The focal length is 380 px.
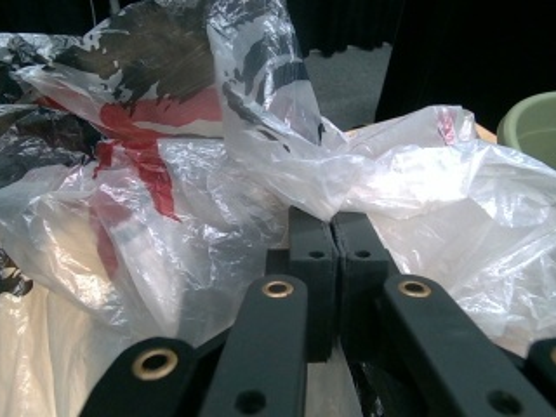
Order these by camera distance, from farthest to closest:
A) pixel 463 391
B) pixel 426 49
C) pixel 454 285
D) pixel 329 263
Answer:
pixel 426 49
pixel 454 285
pixel 329 263
pixel 463 391

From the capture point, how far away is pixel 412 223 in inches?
4.48

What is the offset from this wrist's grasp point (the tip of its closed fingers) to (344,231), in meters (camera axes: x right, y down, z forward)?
(0.004, -0.002, -0.022)

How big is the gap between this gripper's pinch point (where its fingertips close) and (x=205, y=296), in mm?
39

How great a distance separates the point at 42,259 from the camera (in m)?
0.134

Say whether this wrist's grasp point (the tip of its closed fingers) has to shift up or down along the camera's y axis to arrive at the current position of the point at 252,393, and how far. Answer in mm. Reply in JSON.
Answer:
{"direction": "down", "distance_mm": 17}

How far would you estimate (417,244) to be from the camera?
0.111m

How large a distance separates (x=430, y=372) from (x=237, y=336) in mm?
29

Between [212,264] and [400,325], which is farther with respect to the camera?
[212,264]

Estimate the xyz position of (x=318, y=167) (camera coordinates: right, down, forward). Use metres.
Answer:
(0.011, -0.011, 0.103)

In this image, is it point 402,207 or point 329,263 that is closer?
point 329,263

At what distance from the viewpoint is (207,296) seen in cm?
11.6

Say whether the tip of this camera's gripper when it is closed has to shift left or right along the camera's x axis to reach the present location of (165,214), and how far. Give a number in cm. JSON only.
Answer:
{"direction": "left", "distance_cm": 5.1}

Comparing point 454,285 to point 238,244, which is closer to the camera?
point 454,285

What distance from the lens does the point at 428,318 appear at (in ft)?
0.209

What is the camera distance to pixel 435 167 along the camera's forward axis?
0.390ft

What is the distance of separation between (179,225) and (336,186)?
0.058 m

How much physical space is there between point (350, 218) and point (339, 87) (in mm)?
2089

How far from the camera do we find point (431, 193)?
113mm

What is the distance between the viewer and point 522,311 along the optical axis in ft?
0.318

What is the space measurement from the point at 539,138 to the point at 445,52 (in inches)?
49.26

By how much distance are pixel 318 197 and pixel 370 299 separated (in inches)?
1.28

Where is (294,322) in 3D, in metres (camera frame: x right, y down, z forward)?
(0.003, 0.019, 0.064)

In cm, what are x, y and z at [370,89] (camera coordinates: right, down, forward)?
(51.6, -66.0, 208.0)

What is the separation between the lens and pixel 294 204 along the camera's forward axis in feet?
0.350

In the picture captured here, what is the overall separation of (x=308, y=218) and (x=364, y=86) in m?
2.173

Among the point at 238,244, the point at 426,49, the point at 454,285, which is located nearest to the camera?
the point at 454,285
